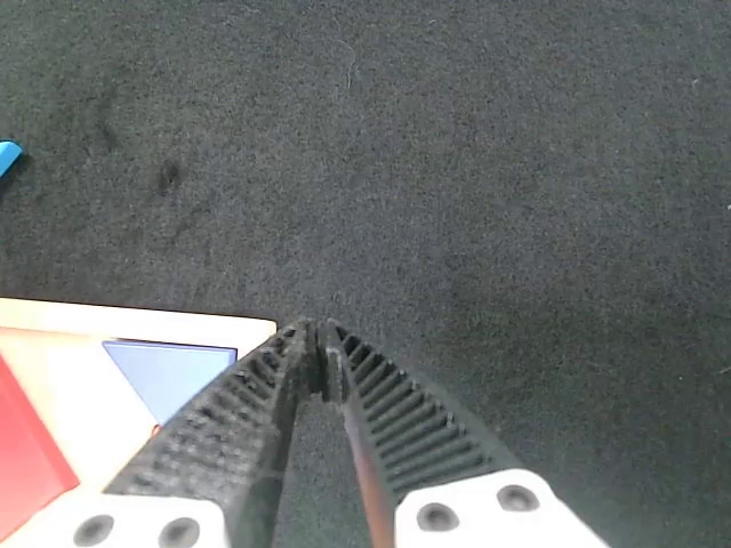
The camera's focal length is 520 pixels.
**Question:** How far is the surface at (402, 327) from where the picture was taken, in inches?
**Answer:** 6.9 inches

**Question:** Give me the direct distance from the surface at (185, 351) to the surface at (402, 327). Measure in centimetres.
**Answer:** 7.3 centimetres

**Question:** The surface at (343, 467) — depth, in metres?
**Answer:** 0.168 metres

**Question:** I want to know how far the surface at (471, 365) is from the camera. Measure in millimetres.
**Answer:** 171 millimetres

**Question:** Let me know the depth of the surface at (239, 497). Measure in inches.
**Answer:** 3.1 inches

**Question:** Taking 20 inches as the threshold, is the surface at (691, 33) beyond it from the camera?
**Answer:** nope

